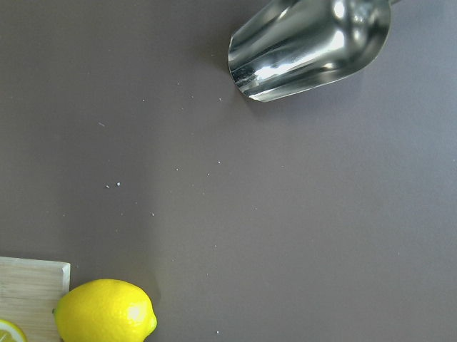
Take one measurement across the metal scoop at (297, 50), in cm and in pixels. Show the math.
Physical size ~ 13.8 cm
Edges: (228, 50), (379, 50)
Size in pixels = 379 - 228 = 151 px
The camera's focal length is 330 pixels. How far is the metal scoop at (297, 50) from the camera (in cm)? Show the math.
Distance from the camera = focal length * physical size / size in pixels = 330 * 13.8 / 151 = 30.2 cm
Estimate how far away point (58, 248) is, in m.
0.335
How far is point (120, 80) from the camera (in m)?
0.323
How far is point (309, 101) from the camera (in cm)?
33.9
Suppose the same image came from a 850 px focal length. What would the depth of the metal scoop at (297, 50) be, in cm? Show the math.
Distance from the camera = focal length * physical size / size in pixels = 850 * 13.8 / 151 = 77.7 cm
